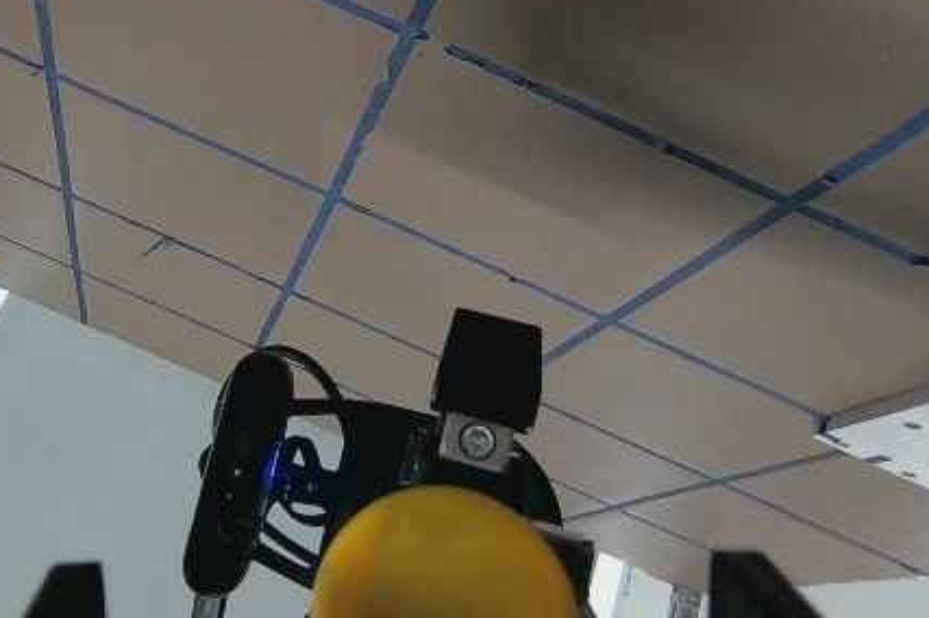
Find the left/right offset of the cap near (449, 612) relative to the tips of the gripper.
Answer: right: 0.7 cm
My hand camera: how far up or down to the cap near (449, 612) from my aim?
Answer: down: 0.2 cm
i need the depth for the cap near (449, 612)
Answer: 15.5 cm
